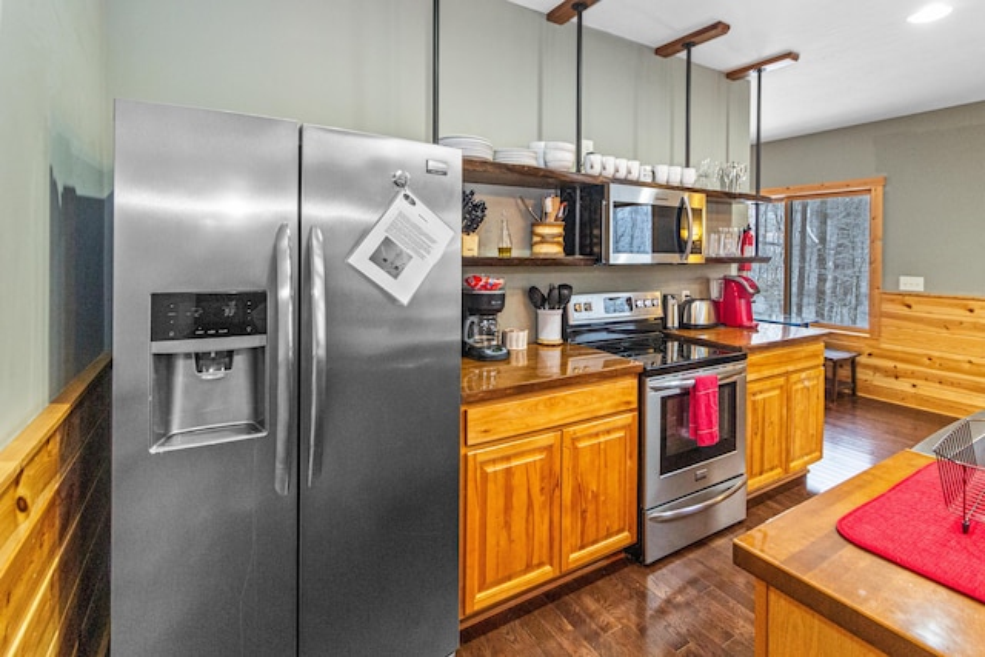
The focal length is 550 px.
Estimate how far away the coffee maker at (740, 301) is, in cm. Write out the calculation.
Edges: (739, 274), (739, 328)
Real span ≈ 33.9 cm
Apparent span = 328 - 274 = 54 px
Distance from the camera = focal length × real span / apparent span = 550 × 33.9 / 54 = 345.3 cm
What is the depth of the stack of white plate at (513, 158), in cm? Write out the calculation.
Edges: (493, 154), (537, 158)
Real span ≈ 19.8 cm
Apparent span = √((537 - 493)² + (158 - 154)²) = 44 px
Distance from the camera = focal length × real span / apparent span = 550 × 19.8 / 44 = 247.5 cm
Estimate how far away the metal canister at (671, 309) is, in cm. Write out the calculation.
Edges: (671, 293), (671, 330)
Real span ≈ 22.3 cm
Apparent span = 330 - 293 = 37 px
Distance from the camera = focal length × real span / apparent span = 550 × 22.3 / 37 = 331.5 cm
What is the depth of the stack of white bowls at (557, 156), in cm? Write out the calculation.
Edges: (543, 156), (575, 156)
Real span ≈ 15.3 cm
Apparent span = 575 - 543 = 32 px
Distance from the camera = focal length × real span / apparent span = 550 × 15.3 / 32 = 263.0 cm
